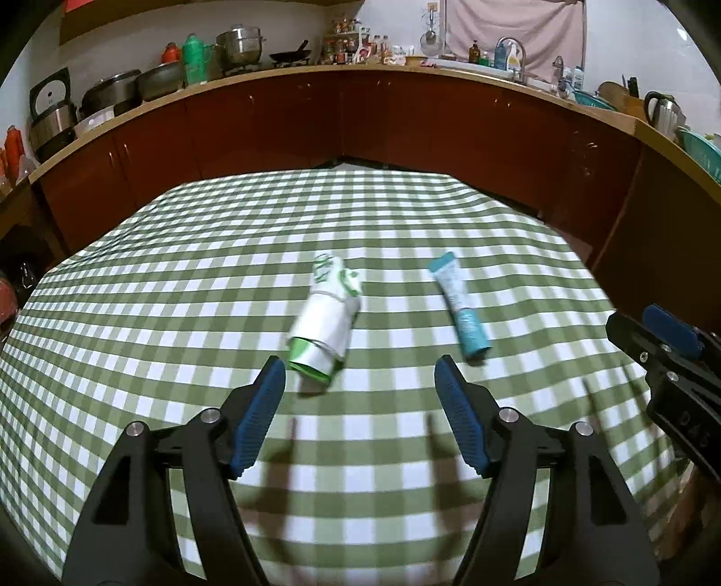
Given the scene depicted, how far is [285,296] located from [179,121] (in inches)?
45.26

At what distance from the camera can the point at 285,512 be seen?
10.0cm

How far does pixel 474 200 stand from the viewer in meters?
0.30

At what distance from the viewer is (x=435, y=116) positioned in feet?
4.37

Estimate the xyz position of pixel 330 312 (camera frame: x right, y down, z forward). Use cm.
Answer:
(-1.8, 1.1, 15.5)

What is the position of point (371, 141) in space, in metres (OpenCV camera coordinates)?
(0.067, -1.002, 1.655)

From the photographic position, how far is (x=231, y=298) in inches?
7.80

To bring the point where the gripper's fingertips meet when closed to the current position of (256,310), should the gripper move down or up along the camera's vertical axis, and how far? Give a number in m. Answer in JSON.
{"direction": "up", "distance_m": 0.021}

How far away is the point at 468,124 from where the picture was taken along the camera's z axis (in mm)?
1265

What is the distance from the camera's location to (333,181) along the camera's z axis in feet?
1.22

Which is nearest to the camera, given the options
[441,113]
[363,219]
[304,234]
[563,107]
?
[304,234]

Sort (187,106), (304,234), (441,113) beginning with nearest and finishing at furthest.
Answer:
1. (304,234)
2. (187,106)
3. (441,113)

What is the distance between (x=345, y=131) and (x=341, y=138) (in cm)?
6.1

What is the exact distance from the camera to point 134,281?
0.702 ft

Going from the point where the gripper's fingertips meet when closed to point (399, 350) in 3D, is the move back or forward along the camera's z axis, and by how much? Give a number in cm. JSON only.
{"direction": "forward", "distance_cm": 3.5}

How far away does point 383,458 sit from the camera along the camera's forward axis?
0.12m

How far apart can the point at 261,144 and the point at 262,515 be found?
1482 mm

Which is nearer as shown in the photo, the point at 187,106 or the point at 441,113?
the point at 187,106

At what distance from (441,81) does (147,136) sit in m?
1.46

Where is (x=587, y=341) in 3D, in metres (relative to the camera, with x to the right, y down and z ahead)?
(0.168, 0.036, 0.154)

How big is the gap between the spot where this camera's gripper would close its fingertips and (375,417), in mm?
33

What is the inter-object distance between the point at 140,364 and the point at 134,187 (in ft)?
3.45

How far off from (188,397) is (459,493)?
0.540 ft

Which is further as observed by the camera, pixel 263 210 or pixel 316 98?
pixel 316 98

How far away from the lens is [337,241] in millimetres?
243

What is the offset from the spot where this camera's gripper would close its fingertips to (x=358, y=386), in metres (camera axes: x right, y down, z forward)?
(-0.002, 0.018, 0.019)
